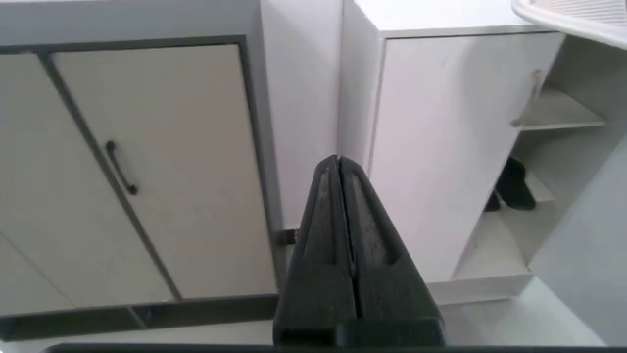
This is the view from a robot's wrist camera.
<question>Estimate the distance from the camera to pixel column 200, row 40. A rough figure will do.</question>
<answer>~278 mm</answer>
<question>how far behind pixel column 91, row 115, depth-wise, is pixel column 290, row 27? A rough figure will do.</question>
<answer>~128 mm</answer>
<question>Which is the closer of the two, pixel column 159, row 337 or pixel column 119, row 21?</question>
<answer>Pixel column 119, row 21</answer>
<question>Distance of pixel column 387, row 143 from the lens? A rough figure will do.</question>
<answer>~357 mm</answer>
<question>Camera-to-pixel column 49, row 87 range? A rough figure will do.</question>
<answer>~290 mm</answer>
